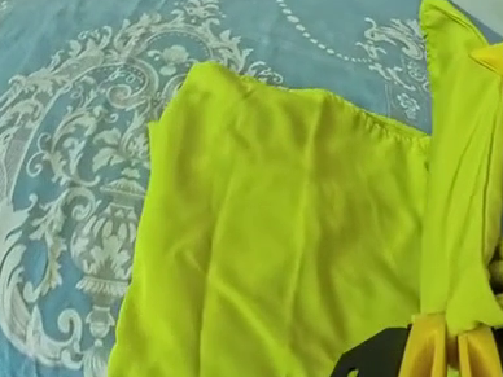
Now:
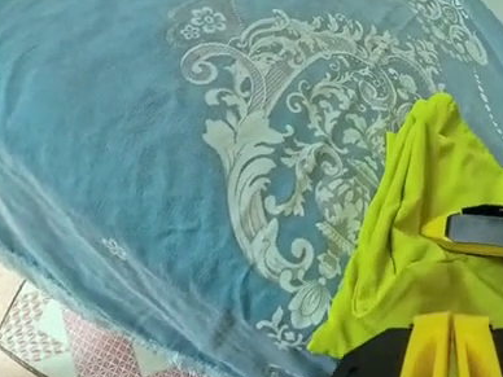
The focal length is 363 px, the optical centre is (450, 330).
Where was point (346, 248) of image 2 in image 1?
[117, 290]
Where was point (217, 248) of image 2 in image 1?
[6, 363]
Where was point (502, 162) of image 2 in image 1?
[324, 81]
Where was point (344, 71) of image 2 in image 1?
[88, 91]
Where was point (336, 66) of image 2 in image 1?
[78, 92]
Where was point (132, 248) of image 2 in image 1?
out of view
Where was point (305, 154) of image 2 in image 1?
[52, 214]
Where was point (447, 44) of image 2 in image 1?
out of view
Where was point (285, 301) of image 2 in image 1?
out of view
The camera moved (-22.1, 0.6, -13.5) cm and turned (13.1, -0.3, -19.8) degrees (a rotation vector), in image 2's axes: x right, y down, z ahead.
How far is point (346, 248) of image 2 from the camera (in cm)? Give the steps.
Match in image 1: (117, 290)
Lens distortion: too large to triangulate
Depth by eye ≈ 46.6 cm
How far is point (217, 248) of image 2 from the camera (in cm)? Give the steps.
Match in image 1: (6, 363)
Lens distortion: too large to triangulate
Depth by eye ≈ 34.9 cm
